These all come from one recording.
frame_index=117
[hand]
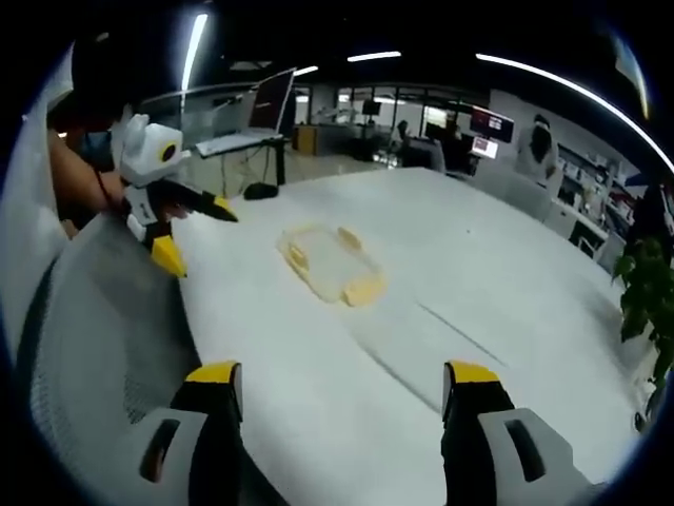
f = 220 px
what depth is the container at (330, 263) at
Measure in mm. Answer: 347 mm
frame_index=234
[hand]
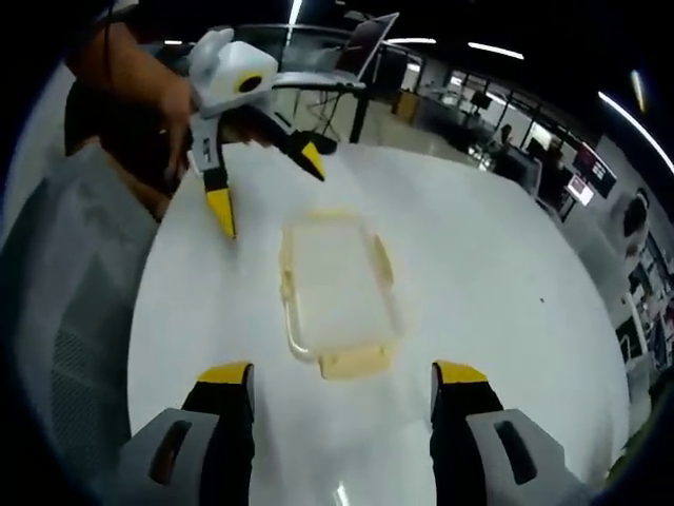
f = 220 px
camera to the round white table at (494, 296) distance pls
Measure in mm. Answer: 257 mm
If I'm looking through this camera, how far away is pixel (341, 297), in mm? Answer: 218 mm
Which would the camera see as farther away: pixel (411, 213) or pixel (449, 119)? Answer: Pixel (449, 119)
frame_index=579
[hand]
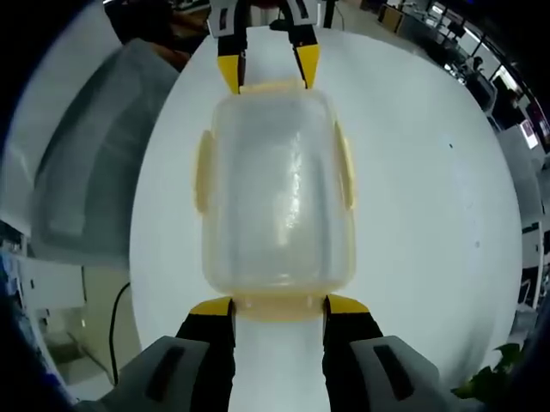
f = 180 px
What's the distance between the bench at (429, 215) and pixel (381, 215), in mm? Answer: 92 mm
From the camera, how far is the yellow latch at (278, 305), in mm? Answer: 113 mm
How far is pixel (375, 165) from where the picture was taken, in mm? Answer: 217 mm
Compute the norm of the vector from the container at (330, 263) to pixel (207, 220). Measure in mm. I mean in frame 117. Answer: 328 mm
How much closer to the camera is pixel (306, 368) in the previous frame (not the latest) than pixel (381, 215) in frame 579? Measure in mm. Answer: 34 mm
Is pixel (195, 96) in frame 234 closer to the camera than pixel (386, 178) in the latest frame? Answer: Yes
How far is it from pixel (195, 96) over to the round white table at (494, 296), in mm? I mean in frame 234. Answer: 426 mm
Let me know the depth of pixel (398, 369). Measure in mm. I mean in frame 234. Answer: 178 mm
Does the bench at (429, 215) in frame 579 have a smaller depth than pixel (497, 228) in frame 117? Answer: Yes
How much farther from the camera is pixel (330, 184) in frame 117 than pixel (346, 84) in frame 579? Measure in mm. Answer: 431 mm
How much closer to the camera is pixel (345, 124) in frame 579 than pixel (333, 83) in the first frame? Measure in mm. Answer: 3876 mm
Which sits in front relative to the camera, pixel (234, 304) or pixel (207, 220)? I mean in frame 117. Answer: Pixel (234, 304)
